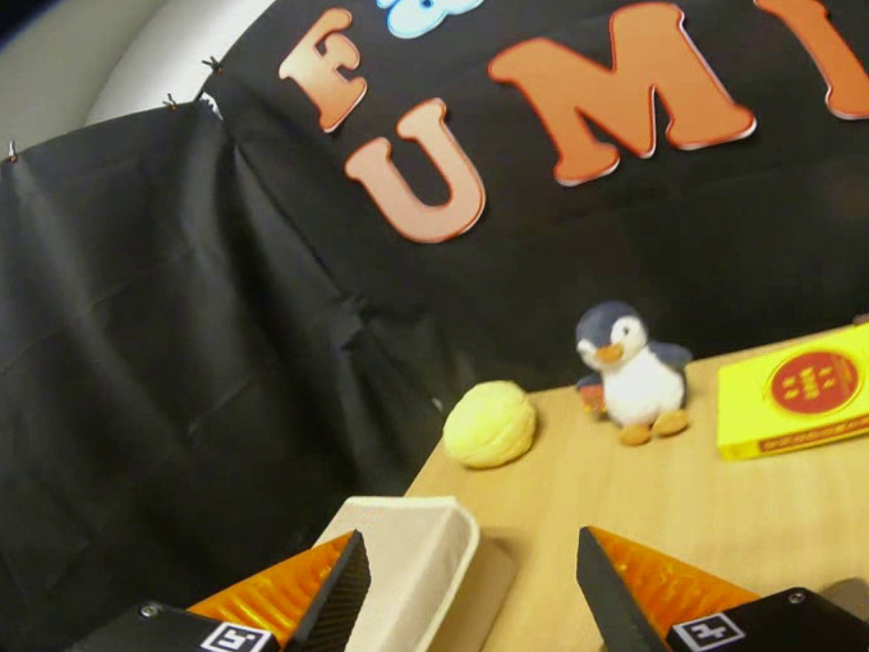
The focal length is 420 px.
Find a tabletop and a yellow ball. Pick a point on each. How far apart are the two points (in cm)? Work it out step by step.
Tabletop: pixel (787, 515), depth: about 34.5 cm
Yellow ball: pixel (490, 423), depth: about 68.4 cm
Gap across the image: about 33.9 cm
Depth gap = 68.4 - 34.5 = 33.9 cm
Distance = sqrt(gap across the image^2 + depth gap^2) = sqrt(33.9^2 + 33.9^2) = 47.9 cm
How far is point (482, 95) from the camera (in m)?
0.603
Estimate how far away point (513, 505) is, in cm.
62.1
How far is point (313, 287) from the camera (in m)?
1.089
